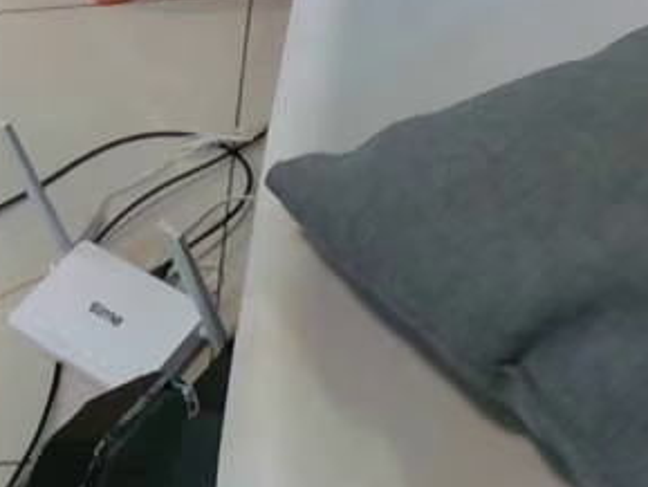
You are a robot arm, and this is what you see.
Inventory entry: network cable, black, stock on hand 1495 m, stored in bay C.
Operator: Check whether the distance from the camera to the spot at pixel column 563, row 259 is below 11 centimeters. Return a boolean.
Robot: False
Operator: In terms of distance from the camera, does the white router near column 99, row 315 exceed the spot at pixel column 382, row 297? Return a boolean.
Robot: True
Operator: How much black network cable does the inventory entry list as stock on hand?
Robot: 1495 m
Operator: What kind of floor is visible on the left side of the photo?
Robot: It is a light-coloured tiled floor with dark lines between the tiles.
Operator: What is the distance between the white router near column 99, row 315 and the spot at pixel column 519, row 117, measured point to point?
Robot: About 61 centimeters
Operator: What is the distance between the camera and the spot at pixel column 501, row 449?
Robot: About 21 centimeters
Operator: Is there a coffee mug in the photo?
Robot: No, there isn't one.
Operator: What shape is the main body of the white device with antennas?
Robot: Roughly rectangular
